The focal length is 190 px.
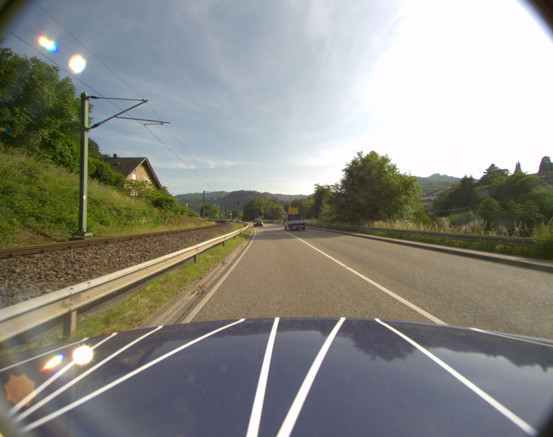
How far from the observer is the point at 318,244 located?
12.7m

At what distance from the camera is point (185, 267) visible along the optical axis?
20.9 feet

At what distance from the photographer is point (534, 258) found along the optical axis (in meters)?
6.10

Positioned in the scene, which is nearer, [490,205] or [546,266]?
[546,266]

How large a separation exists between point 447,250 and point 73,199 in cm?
2291

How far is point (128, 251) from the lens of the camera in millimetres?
6474

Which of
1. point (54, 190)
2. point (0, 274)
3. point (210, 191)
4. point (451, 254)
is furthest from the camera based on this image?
point (210, 191)

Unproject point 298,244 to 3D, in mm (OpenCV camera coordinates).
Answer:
(1406, 1593, 12835)

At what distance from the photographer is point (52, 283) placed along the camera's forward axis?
389 cm

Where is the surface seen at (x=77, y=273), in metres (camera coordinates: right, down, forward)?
(-4.57, 1.21, 4.44)

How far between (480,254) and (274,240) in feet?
37.7

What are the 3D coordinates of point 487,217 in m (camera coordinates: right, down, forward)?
(69.38, -1.19, 64.25)

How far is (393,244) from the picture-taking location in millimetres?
10632

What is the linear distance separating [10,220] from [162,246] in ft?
24.9

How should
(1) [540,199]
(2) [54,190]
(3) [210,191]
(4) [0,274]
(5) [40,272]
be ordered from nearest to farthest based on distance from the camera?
(4) [0,274] < (5) [40,272] < (2) [54,190] < (3) [210,191] < (1) [540,199]

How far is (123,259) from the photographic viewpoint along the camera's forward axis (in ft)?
19.2

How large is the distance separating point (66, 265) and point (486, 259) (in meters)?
11.8

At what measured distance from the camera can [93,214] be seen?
49.8 feet

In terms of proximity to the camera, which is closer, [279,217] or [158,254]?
[158,254]

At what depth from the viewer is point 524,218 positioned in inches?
2143

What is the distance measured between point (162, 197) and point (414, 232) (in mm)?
30465

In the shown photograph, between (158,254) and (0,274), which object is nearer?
(0,274)

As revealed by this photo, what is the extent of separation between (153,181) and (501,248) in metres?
43.6
